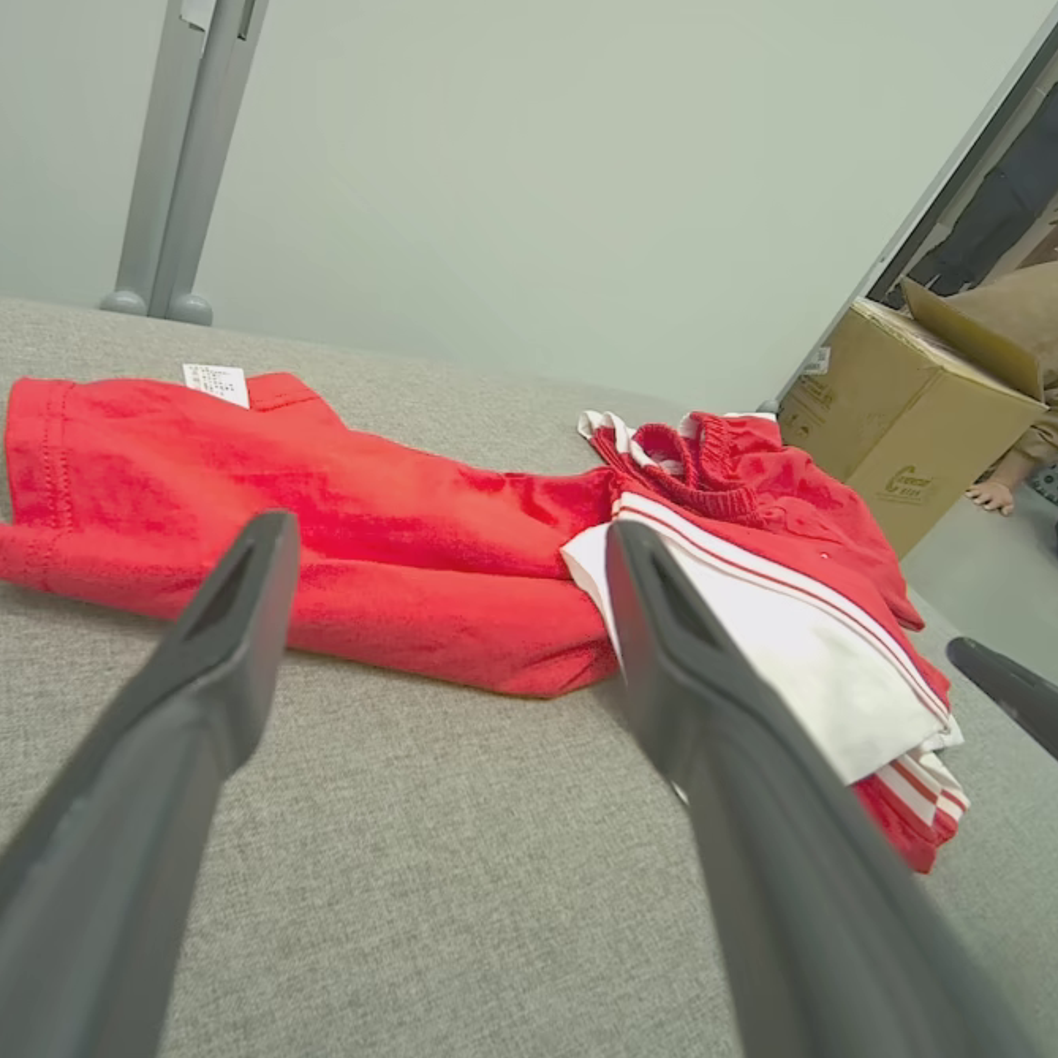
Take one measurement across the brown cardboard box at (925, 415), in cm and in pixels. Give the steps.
Real size ≈ 34.6 cm
Endpoints: (835, 328), (983, 471)
Apparent size = √((983 - 835)² + (471 - 328)²) = 206 px
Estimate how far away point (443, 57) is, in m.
0.722
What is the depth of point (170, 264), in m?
0.720
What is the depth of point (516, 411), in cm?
48.7
